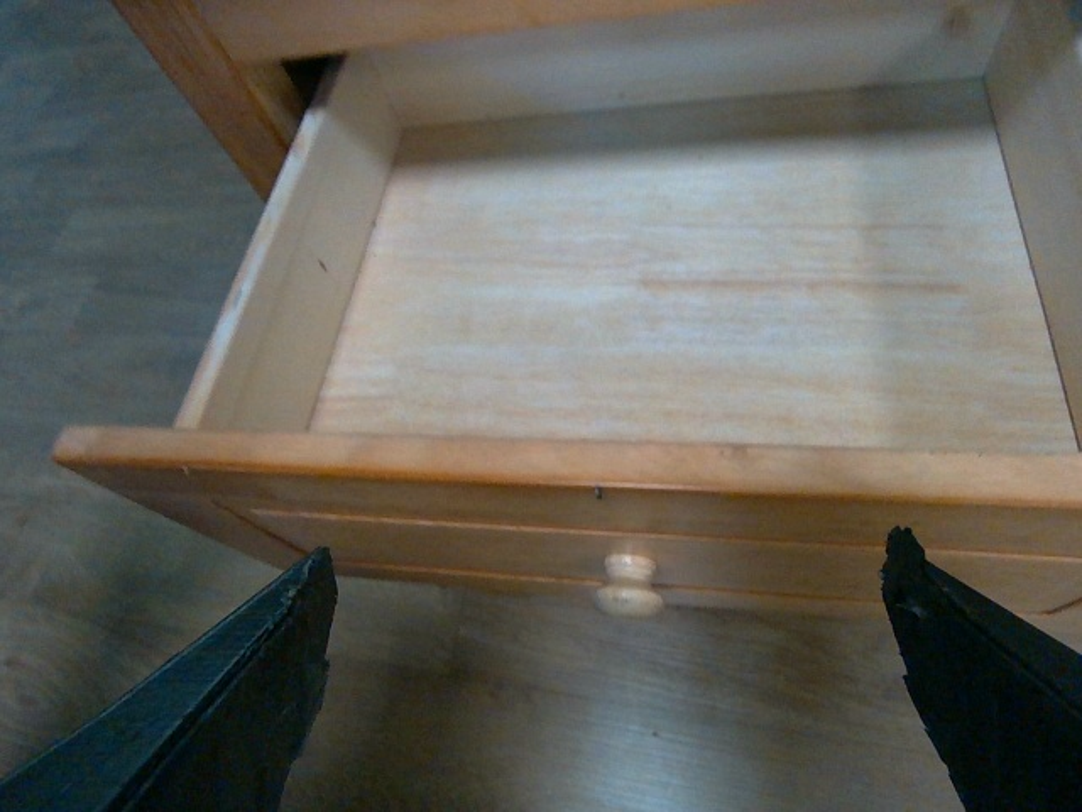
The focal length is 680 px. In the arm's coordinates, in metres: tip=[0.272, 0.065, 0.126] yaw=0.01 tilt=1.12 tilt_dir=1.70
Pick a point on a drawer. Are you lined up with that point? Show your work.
Drawer: at (558, 462)
Spot straight below the gripper: (698, 792)
Gap right in the picture: about -0.017 m
Gap up in the picture: about 0.053 m
Picture right, in the arm's axes = (cos(yaw), sin(yaw)) = (cos(0.01), sin(0.01)) = (1.000, 0.010)
Picture up, in the arm's axes = (-sin(yaw), cos(yaw)) = (-0.010, 1.000)
Move = gap right * picture right + gap up * picture up = -0.017 * (1.000, 0.010) + 0.053 * (-0.010, 1.000) = (-0.018, 0.053) m
Goal = tip + move = (0.272, 0.065) + (-0.018, 0.053) = (0.254, 0.118) m
Distance to move = sqrt((-0.018)^2 + 0.053^2) = 0.056 m
Lined up (within 0.02 m)? 0.056 >= 0.02, so no
